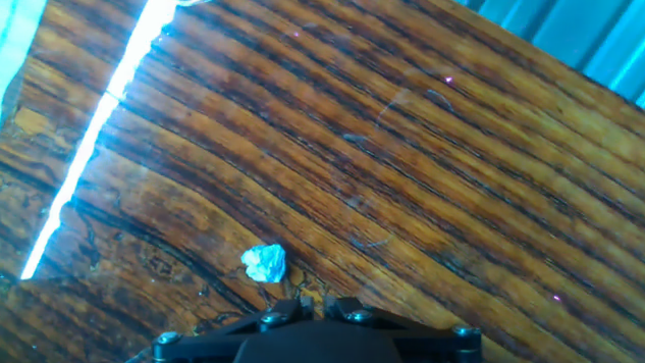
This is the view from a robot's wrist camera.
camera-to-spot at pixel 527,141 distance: 29.6cm
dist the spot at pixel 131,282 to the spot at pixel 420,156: 24.6cm
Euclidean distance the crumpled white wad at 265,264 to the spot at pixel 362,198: 8.8cm
